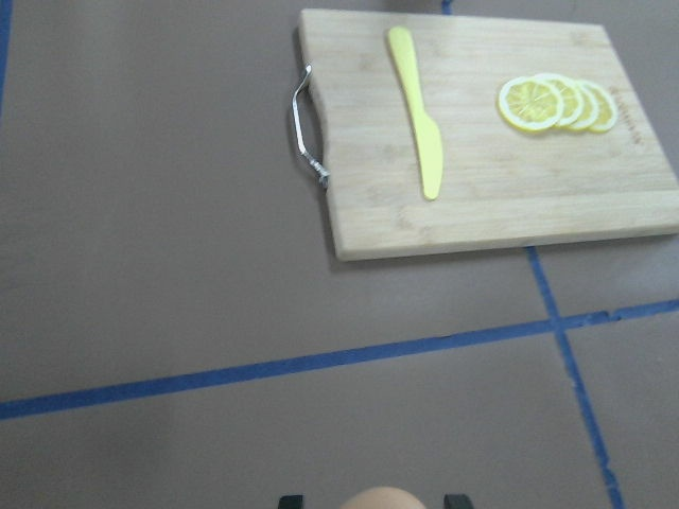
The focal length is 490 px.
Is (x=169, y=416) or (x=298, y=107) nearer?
(x=169, y=416)

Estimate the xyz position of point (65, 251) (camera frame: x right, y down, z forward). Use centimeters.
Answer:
(-18.3, -0.4, 32.8)

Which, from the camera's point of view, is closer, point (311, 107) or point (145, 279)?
point (145, 279)

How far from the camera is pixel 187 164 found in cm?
37.3

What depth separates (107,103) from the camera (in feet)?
1.248

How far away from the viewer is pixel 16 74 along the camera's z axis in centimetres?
37.5

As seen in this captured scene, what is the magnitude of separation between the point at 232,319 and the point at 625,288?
0.322 meters

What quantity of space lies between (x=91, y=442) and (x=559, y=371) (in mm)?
320

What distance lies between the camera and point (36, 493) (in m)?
0.271

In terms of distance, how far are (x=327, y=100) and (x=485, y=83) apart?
0.496 ft

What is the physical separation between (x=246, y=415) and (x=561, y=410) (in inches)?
8.80

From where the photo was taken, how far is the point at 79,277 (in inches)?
12.72

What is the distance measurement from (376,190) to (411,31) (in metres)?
0.181

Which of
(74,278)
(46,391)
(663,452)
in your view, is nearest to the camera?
(46,391)

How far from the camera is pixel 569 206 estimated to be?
412 mm

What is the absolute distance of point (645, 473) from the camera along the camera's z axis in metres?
0.350

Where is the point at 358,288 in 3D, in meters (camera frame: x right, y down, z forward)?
(0.013, 0.023, 0.361)

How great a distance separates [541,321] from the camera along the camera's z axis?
0.383m

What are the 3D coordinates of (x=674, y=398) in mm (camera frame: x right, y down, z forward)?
(259, 109, 380)

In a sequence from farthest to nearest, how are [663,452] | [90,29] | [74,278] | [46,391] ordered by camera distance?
[90,29] → [663,452] → [74,278] → [46,391]

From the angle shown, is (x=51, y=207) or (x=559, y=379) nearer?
(x=51, y=207)

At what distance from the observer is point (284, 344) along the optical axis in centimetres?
33.3

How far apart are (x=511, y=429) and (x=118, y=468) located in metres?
0.254
